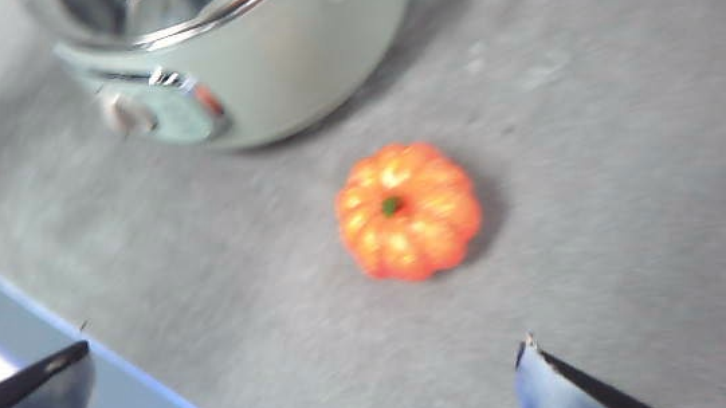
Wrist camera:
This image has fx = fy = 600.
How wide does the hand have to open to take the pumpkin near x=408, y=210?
~0.079 m
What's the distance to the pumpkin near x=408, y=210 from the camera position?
~0.336 m
